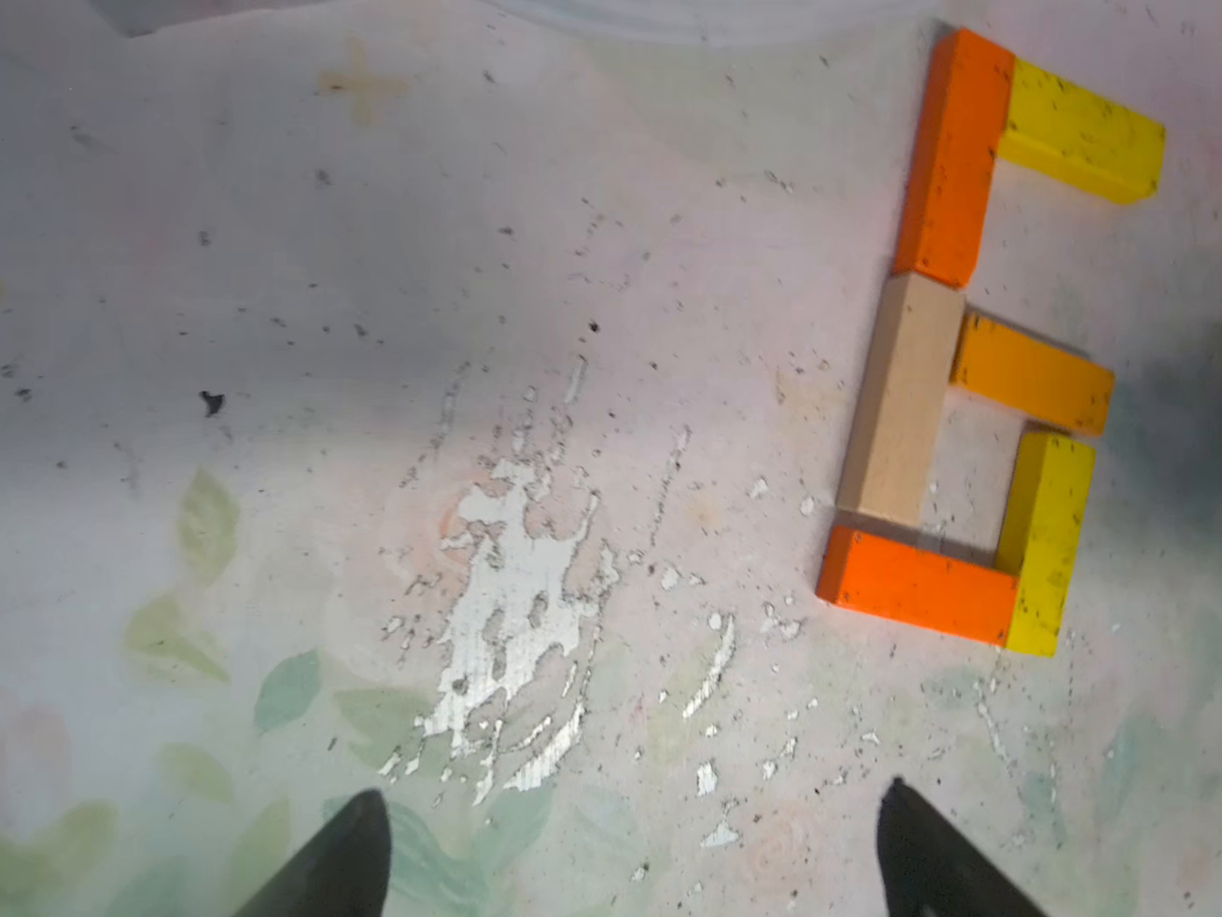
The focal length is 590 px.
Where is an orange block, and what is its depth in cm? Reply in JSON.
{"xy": [969, 82], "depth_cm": 22.8}
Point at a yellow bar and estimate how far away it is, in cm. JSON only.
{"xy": [1074, 137], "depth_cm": 24.5}
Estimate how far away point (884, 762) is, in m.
0.26
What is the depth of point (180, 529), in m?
0.17
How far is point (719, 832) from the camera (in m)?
0.23
